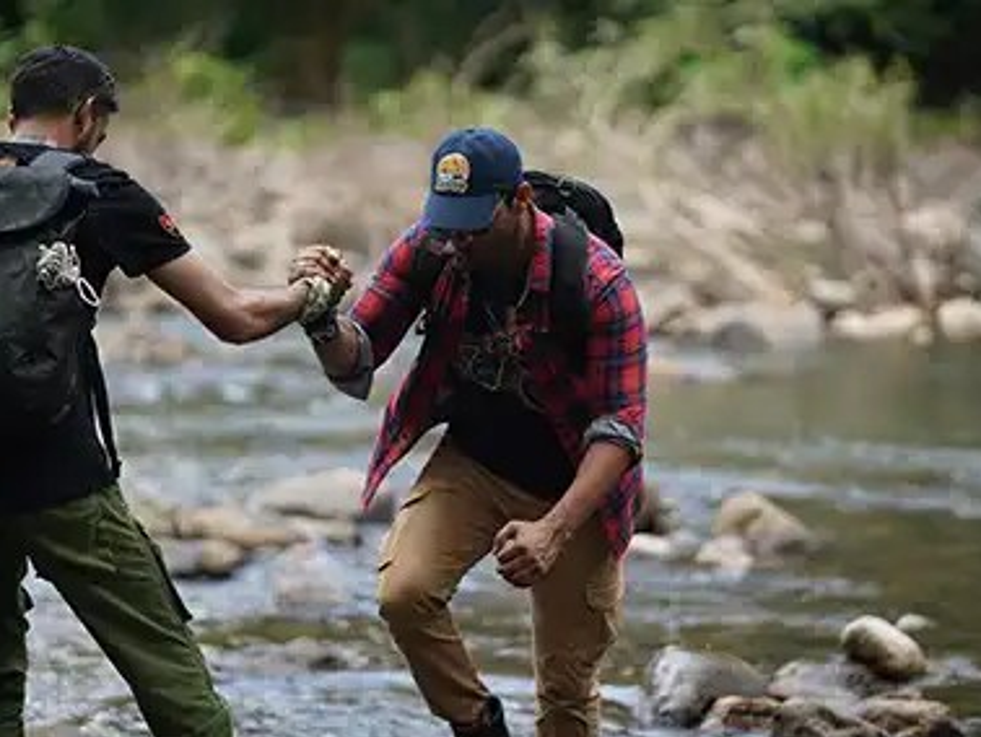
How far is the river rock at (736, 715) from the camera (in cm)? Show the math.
Edges: (699, 726), (782, 703)
Actual span ~ 24.2 cm
Span in the image = sqrt((782 - 699)**2 + (726 - 703)**2) = 86 px
Focal length ~ 3780 px
Distance = focal length * actual span / span in the image = 3780 * 24.2 / 86 = 1063.7 cm
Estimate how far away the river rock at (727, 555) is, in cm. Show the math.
Edges: (693, 558), (755, 558)
Actual span ~ 24.2 cm
Span in the image = 755 - 693 = 62 px
Distance = focal length * actual span / span in the image = 3780 * 24.2 / 62 = 1475.4 cm
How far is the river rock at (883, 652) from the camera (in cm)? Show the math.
Edges: (843, 627), (925, 673)
Actual span ~ 29.3 cm
Span in the image = sqrt((925 - 843)**2 + (673 - 627)**2) = 94 px
Distance = focal length * actual span / span in the image = 3780 * 29.3 / 94 = 1178.2 cm
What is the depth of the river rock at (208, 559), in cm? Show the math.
Edges: (162, 557), (249, 558)
Actual span ~ 32.2 cm
Span in the image = sqrt((249 - 162)**2 + (558 - 557)**2) = 87 px
Distance = focal length * actual span / span in the image = 3780 * 32.2 / 87 = 1399.0 cm
